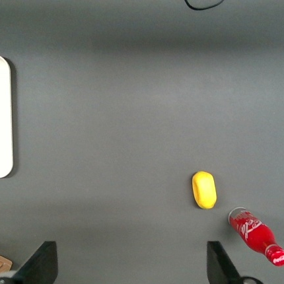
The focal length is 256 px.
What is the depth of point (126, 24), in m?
0.54
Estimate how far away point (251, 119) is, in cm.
55.6
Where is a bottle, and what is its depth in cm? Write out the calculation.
Pixel: (257, 236)
Edge pixels: (248, 247), (268, 227)
Apparent size = √((268 − 248)² + (247 − 227)²) = 28 px
Physical size ≈ 5.1 cm
Distance from the camera = focal length × physical size ÷ apparent size = 256 × 5.1 ÷ 28 = 46.6 cm
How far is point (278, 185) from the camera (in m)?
0.57
